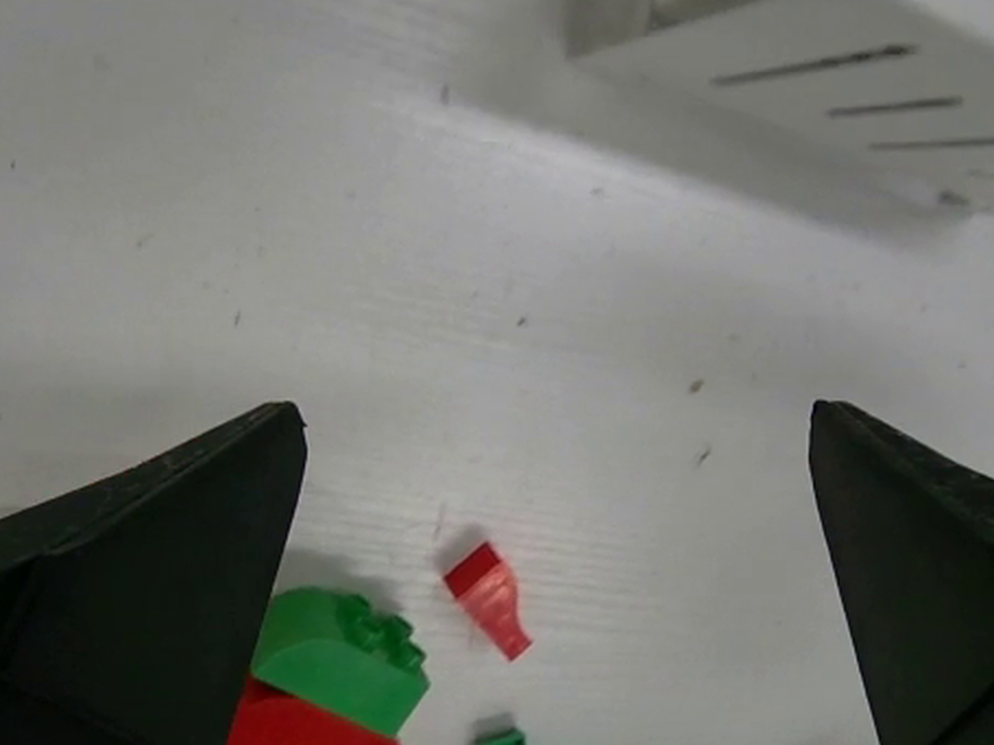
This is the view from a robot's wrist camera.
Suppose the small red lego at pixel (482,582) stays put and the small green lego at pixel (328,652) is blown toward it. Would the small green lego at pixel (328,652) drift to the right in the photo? yes
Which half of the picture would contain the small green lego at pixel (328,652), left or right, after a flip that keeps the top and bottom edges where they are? right
